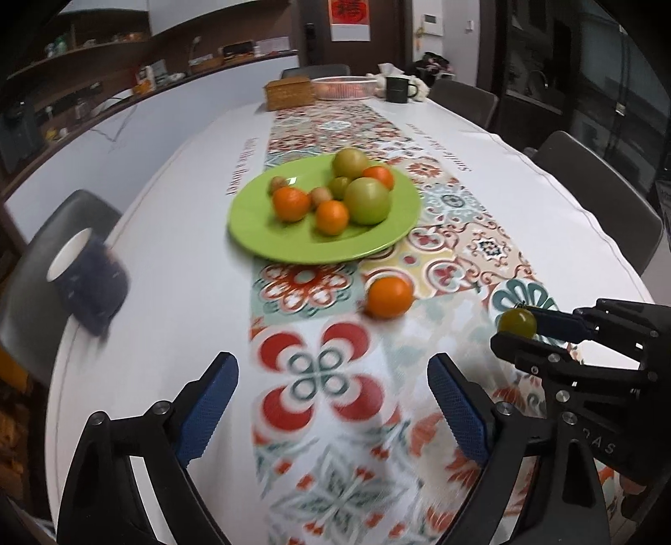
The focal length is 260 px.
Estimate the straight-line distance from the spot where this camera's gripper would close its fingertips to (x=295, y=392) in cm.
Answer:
5.7

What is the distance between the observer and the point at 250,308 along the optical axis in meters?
0.210

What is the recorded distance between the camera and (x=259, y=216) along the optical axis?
275mm

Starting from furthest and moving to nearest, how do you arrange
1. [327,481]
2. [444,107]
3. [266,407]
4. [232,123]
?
[444,107]
[232,123]
[266,407]
[327,481]

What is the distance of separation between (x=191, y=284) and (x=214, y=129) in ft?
2.241

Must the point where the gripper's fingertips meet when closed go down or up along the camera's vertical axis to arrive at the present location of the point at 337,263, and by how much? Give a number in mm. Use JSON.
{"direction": "up", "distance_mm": 55}

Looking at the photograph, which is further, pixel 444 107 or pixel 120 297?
pixel 444 107

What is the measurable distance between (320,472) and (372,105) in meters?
0.871

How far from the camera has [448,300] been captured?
0.664 feet

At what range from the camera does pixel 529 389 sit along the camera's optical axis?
144 millimetres

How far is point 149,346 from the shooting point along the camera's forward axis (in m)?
0.189

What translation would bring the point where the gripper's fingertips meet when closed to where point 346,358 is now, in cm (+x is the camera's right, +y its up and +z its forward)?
(1.0, -1.7, 4.8)

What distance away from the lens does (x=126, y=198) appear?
852mm

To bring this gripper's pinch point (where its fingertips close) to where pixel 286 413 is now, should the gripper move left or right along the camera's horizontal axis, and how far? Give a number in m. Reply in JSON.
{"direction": "left", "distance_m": 0.031}

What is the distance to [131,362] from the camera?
178 mm

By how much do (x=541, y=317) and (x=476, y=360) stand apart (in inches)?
2.46

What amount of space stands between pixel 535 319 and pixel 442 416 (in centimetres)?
8.8

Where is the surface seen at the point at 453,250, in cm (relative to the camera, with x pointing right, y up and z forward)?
(12.2, 3.5, 23.9)

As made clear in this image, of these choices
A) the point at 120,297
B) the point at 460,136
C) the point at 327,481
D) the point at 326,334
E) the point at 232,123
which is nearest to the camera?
the point at 327,481

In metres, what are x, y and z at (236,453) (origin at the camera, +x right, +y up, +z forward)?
(-0.064, -0.112, 0.136)

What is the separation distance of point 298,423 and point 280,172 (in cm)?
30.6

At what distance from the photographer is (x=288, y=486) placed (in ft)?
0.402

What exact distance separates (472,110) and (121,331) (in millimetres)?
980

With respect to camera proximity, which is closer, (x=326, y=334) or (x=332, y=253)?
(x=326, y=334)

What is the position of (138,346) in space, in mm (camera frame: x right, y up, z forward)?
(-185, -58, 189)

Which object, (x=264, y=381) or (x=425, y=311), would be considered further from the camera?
(x=425, y=311)

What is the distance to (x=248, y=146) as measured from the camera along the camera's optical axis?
0.473 meters
